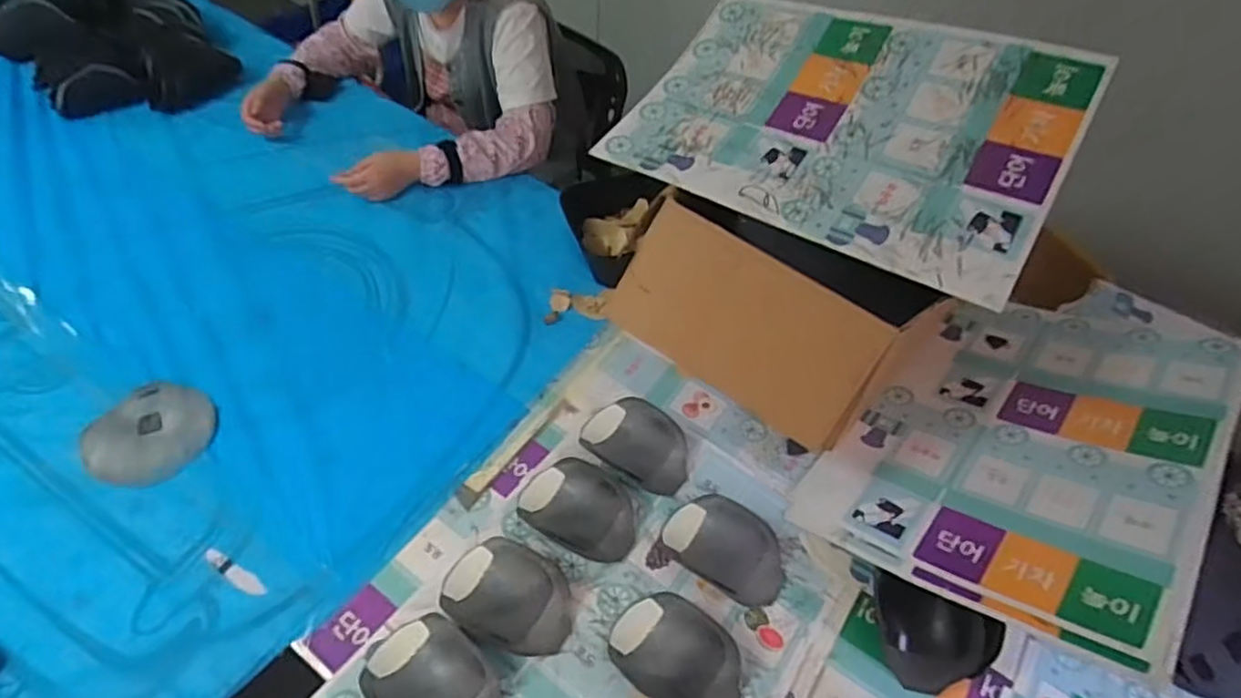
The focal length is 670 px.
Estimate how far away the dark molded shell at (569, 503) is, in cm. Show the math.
Endpoints: (528, 481), (634, 545)
Actual size ≈ 15.0 cm
Size in the image = √((634 − 528)² + (545 − 481)²) = 124 px
Depth = focal length × actual size / size in the image = 670 × 15.0 / 124 = 81.0 cm
